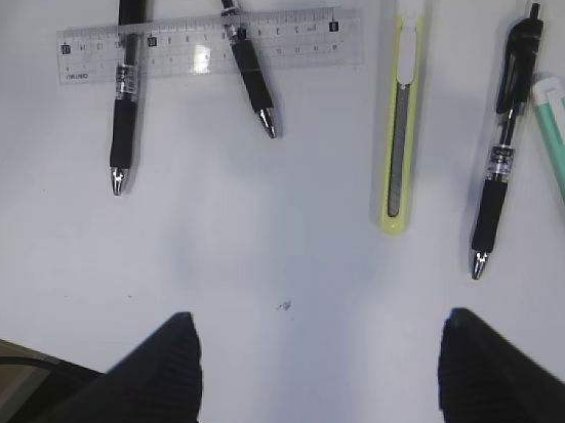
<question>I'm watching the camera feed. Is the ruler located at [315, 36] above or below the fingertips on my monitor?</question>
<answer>Above</answer>
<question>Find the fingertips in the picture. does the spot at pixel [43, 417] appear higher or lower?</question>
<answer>Lower</answer>
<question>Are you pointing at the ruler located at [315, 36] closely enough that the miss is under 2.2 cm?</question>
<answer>No</answer>
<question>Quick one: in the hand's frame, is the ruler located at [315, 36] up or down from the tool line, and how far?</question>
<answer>5.1 cm up</answer>
